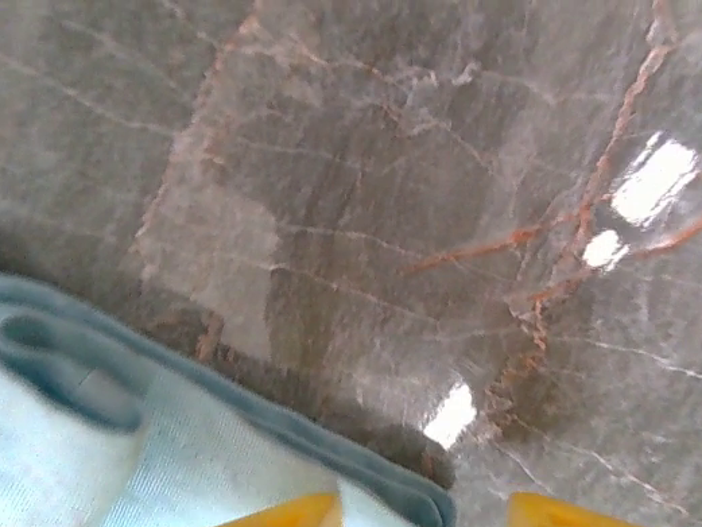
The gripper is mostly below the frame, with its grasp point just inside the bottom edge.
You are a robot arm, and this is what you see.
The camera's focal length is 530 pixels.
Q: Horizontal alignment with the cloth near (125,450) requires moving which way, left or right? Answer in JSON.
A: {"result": "left"}
